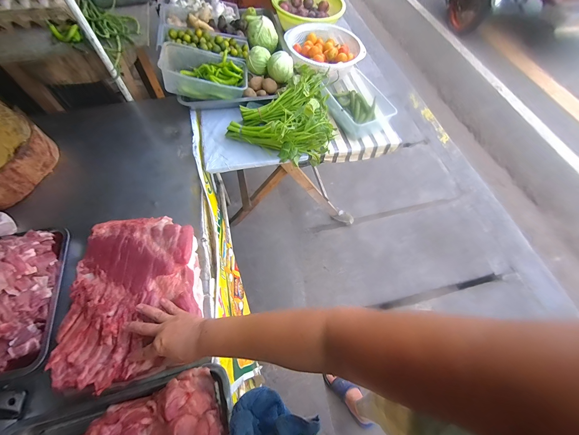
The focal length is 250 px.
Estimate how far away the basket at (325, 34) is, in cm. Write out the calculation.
Edge pixels: (288, 30), (356, 64)
True size ≈ 27.0 cm
Size in pixels = √((356 − 288)² + (64 − 30)²) = 76 px
Depth = focal length × true size / size in pixels = 250 × 27.0 / 76 = 88.8 cm
